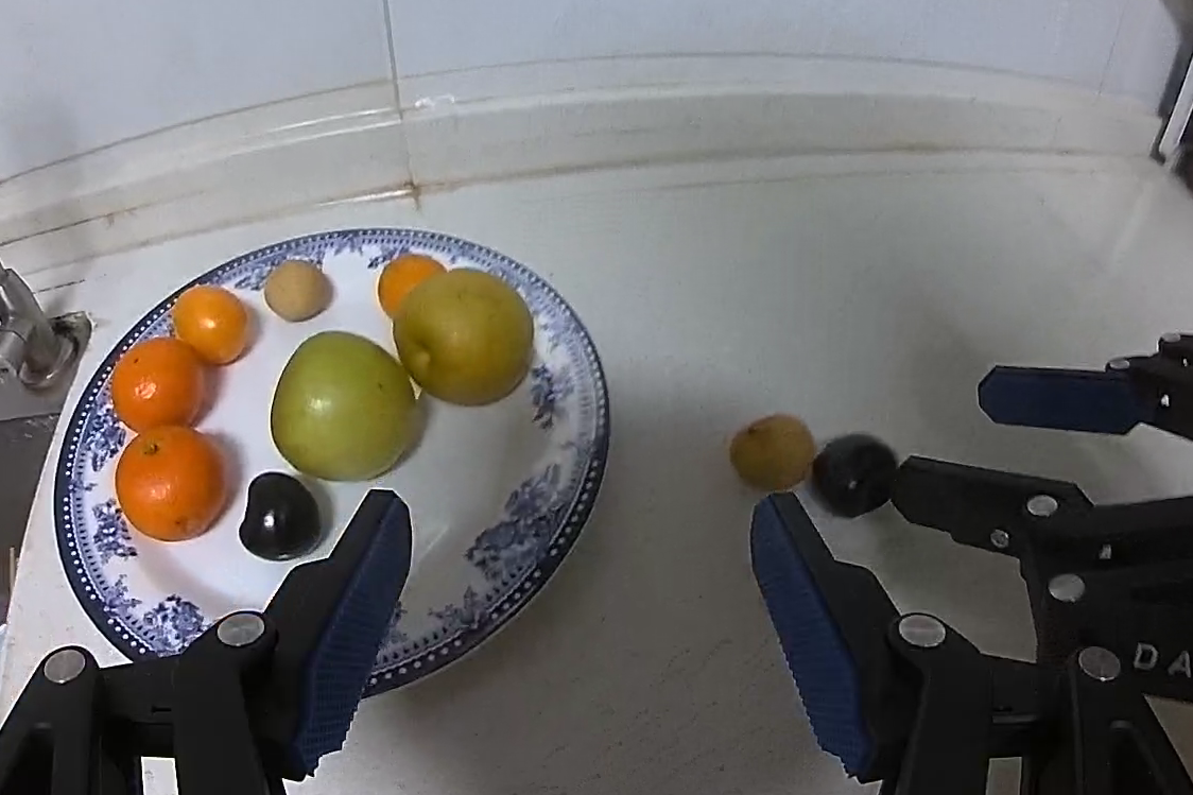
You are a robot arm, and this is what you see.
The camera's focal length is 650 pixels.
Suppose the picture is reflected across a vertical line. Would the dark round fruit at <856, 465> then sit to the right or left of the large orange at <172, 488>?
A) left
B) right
A
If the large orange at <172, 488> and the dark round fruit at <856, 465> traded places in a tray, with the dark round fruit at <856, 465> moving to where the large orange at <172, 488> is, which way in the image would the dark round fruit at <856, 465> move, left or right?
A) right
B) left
B
